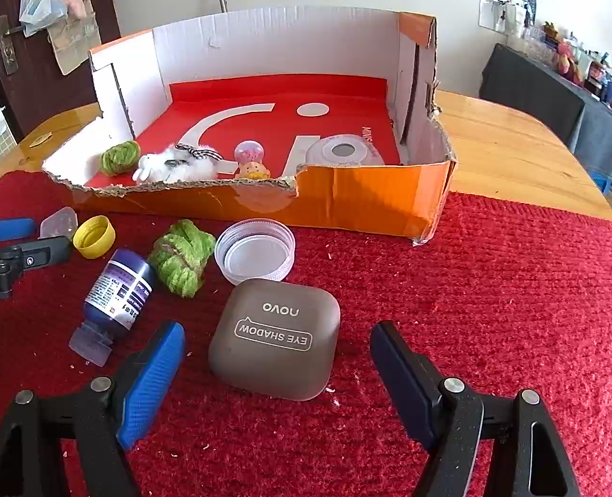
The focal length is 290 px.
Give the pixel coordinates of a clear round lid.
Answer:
[255,257]

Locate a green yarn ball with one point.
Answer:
(183, 263)

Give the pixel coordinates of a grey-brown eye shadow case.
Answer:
[278,341]

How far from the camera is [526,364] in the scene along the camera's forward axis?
0.407ft

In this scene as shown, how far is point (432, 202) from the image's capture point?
0.155m

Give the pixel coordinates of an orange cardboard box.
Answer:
(349, 203)

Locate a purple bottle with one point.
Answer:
(118,295)

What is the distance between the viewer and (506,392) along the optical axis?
117 millimetres

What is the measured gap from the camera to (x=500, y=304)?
0.488 feet
